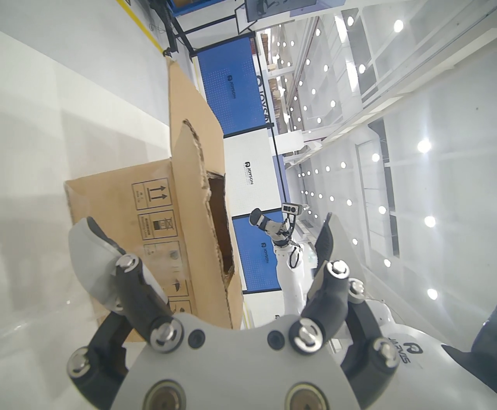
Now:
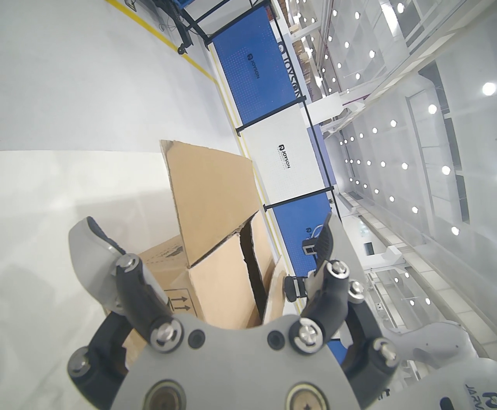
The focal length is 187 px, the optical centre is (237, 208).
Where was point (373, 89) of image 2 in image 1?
[330, 133]
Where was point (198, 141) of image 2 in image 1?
hidden
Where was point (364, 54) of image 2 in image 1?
[327, 102]
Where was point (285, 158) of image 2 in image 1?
[249, 174]
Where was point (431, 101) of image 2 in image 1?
[375, 151]
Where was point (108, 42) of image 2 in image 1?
[98, 23]
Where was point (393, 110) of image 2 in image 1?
[344, 154]
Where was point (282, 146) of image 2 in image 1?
[248, 163]
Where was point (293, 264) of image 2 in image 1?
[246, 277]
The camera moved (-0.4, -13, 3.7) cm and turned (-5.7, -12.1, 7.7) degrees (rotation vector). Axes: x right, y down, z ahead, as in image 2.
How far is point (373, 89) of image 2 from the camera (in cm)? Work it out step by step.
Same point in image 1: (330, 133)
Lens distortion: too large to triangulate
Depth ~ 458.1 cm
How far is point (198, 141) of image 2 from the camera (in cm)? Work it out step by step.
Same point in image 1: hidden, so can't triangulate
Depth ~ 184.4 cm
